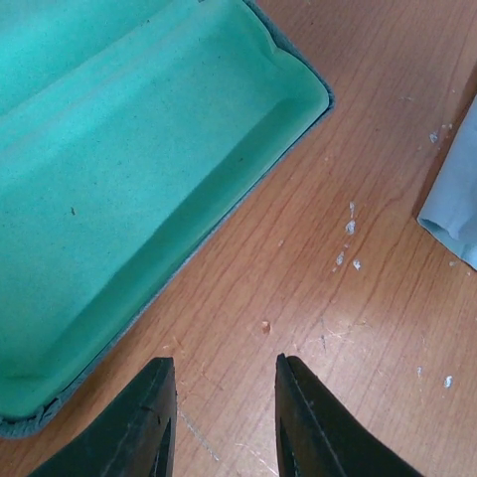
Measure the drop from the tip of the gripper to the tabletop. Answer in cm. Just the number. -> 4.1
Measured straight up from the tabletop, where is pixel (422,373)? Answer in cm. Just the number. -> 0.0
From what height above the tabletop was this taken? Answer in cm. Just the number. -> 13.3
